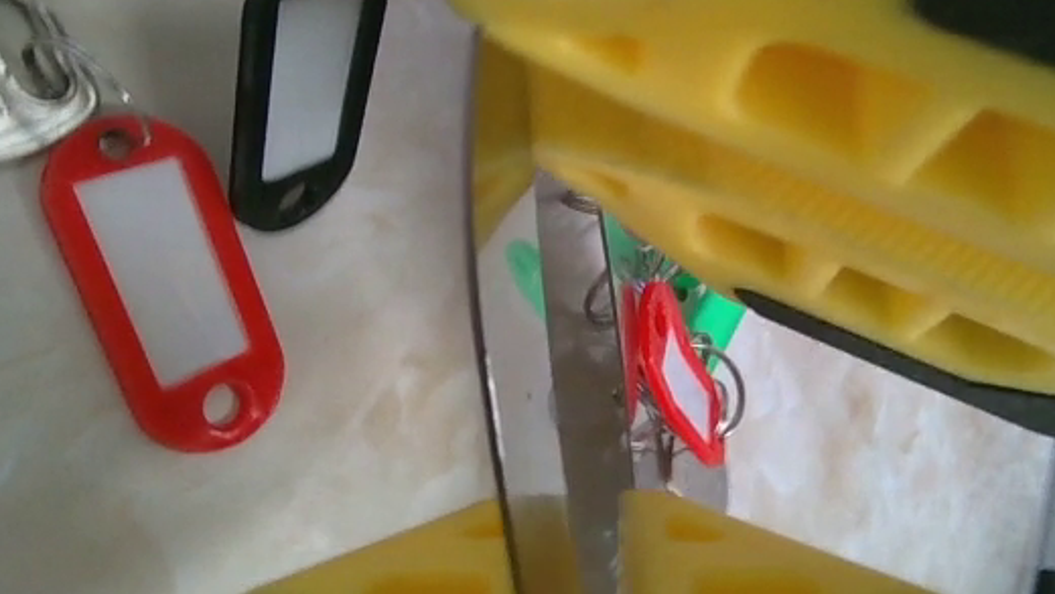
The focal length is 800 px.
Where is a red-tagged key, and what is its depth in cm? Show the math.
Position in the image: (134, 199)
Endpoints: (98, 120), (236, 442)
Span in pixels = √((236 - 98)² + (442 - 120)²) = 350 px
Actual span ≈ 4.9 cm
Depth = focal length · actual span / span in pixels = 800 · 4.9 / 350 = 11.2 cm
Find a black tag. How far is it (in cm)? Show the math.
Position in the image: (313, 7)
Endpoints: (240, 70), (365, 95)
Span in pixels = √((365 - 240)² + (95 - 70)²) = 127 px
Actual span ≈ 2.2 cm
Depth = focal length · actual span / span in pixels = 800 · 2.2 / 127 = 13.9 cm
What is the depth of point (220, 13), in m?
0.126
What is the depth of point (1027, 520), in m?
0.410
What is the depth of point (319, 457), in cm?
12.7
